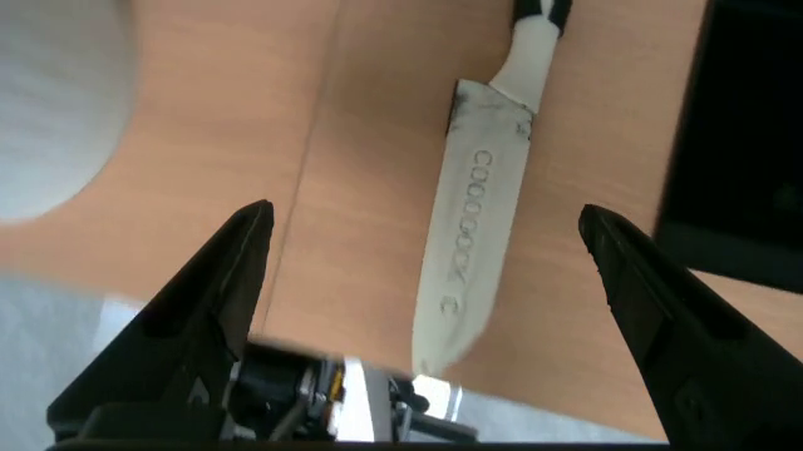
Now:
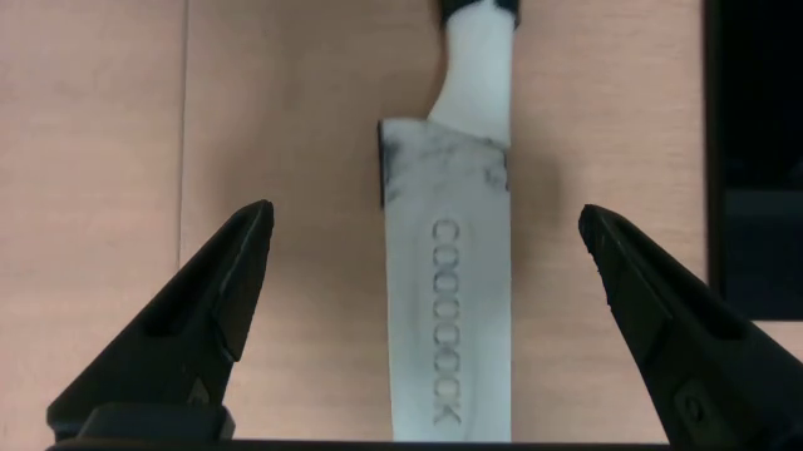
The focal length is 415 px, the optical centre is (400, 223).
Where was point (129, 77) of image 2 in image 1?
[298, 19]
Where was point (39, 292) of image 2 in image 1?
[217, 145]
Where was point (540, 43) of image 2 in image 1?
[575, 50]
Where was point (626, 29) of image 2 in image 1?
[637, 52]
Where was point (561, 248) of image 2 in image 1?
[556, 189]
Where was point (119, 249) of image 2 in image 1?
[271, 129]
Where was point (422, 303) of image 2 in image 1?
[457, 199]
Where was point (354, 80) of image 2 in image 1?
[444, 50]
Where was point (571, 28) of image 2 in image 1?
[599, 44]
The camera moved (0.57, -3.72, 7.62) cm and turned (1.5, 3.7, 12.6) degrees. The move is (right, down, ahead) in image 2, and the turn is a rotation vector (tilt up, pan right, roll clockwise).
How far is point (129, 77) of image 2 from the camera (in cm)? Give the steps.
Same point in image 1: (298, 19)
Lens distortion: small
Corrected for the turn = (298, 19) rotated by (-1.5, -3.7, -12.6) degrees = (229, 58)
Shift in x = 229 − 129 = 100 px
Pixels from centre = 229 − 400 = -171 px
Depth = (focal length × move right − pixels from centre × move ahead) / shift = (415 × 0.57 − (-171) × 7.62) / 100 = (236.55 − (-1303.02)) / 100 = 1539.57 / 100 = 15.4 cm
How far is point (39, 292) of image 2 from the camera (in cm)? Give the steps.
Same point in image 1: (217, 145)
Lens distortion: small
Corrected for the turn = (217, 145) rotated by (-1.5, -3.7, -12.6) degrees = (173, 200)
Shift in x = 173 − 39 = 134 px
Pixels from centre = 173 − 400 = -227 px
Depth = (focal length × move right − pixels from centre × move ahead) / shift = (415 × 0.57 − (-227) × 7.62) / 134 = (236.55 − (-1729.74)) / 134 = 1966.29 / 134 = 14.7 cm
